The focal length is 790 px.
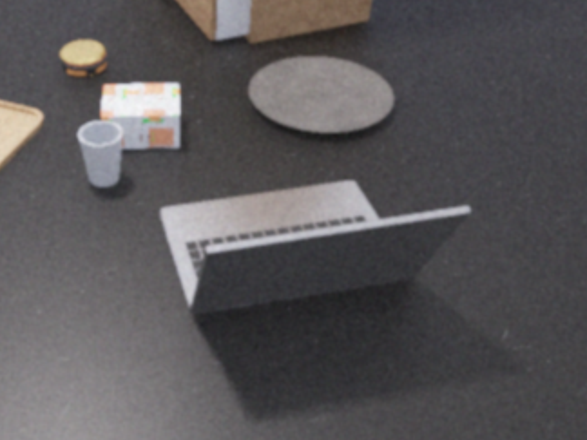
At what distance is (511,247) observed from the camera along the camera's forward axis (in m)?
1.171

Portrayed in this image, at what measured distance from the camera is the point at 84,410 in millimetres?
890

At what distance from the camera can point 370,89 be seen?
1445 millimetres

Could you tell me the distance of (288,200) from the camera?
118.9 centimetres

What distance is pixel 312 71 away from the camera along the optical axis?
1.485 m

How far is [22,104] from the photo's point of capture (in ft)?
4.427

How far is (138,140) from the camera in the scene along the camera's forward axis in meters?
1.265

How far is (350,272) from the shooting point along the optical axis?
1.020m
